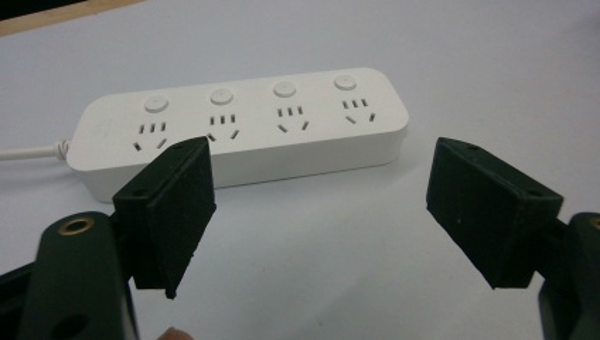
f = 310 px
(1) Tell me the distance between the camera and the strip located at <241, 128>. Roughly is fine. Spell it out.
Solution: seven inches
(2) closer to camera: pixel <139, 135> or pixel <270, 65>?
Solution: pixel <139, 135>
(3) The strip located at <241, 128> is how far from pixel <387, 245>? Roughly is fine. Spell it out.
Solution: four inches
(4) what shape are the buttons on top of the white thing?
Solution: they're round, like little discs.
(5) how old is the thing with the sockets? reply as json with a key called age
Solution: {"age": "can't tell from the photo"}
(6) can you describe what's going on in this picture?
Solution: a white power strip with four sets of sockets and four buttons is lying on a pale surface, with its cord running off to the left. two dark gripper fingers reach in from the left and right, open and not holding anything.
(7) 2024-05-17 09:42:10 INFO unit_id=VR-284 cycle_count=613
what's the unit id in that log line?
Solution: it's VR-284
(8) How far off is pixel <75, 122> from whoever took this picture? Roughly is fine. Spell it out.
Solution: nine inches
